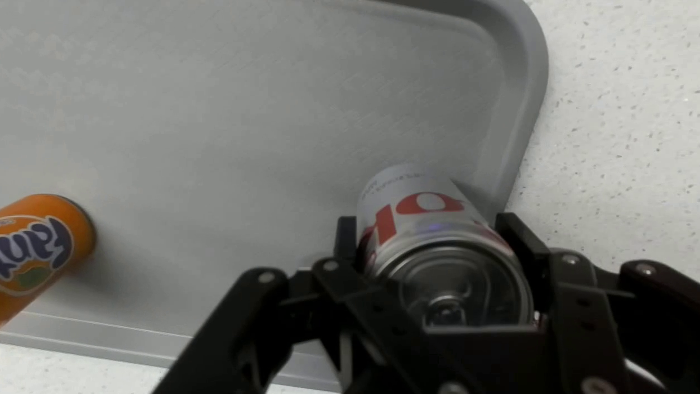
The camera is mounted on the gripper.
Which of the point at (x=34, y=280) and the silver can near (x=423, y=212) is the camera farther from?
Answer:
The point at (x=34, y=280).
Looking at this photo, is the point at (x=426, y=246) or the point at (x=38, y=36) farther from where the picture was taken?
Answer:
The point at (x=38, y=36).
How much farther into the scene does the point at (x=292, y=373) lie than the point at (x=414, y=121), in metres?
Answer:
0.077 m.
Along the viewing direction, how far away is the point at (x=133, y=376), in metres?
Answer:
0.347 m.
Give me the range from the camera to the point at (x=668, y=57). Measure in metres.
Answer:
0.244 m.
